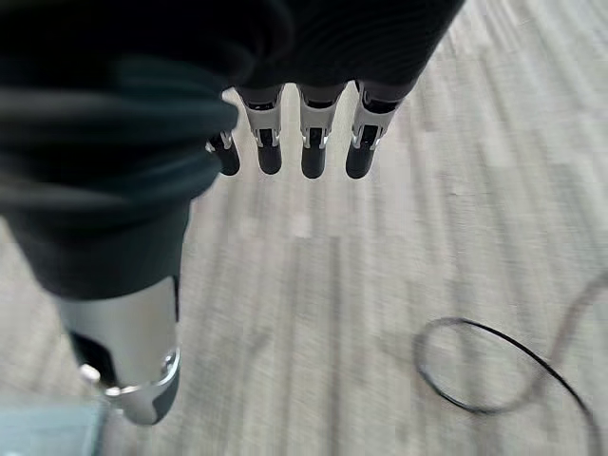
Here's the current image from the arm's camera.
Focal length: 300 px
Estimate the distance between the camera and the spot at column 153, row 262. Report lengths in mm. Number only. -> 61
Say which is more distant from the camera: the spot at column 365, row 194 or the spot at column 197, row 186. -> spot at column 365, row 194
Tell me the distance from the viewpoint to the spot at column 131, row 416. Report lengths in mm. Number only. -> 80
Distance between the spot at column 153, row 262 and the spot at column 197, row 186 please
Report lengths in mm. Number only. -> 19
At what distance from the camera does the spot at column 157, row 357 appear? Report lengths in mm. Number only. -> 72
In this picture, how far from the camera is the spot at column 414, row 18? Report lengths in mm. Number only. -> 67
